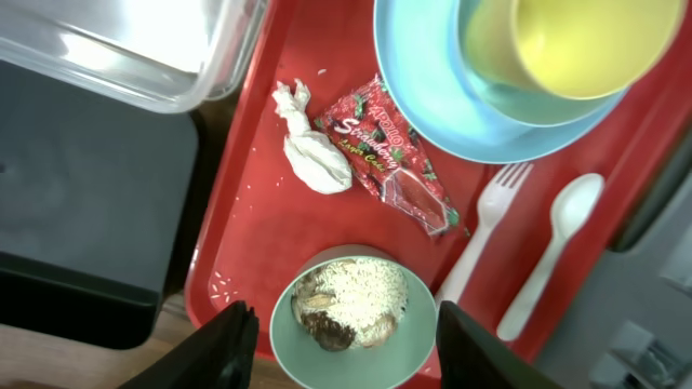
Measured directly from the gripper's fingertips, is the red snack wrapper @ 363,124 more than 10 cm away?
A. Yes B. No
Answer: A. Yes
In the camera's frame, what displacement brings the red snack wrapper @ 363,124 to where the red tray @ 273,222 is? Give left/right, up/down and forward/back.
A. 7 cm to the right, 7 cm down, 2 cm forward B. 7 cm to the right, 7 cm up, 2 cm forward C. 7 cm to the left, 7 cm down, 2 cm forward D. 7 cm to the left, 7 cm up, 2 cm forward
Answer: C. 7 cm to the left, 7 cm down, 2 cm forward
